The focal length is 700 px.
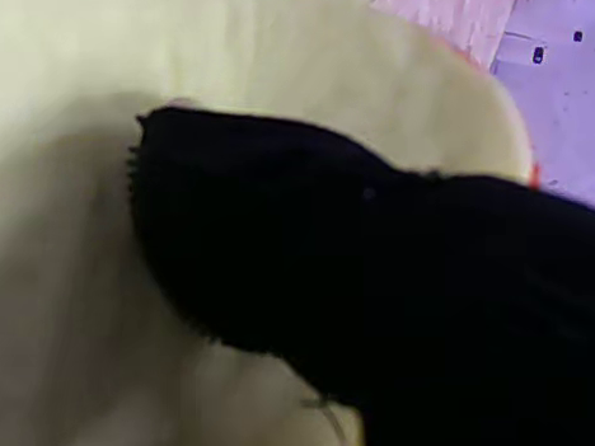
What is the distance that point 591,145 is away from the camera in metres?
0.674

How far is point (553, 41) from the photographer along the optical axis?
2.560 ft

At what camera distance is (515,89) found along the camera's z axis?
743 millimetres

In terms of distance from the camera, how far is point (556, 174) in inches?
25.89
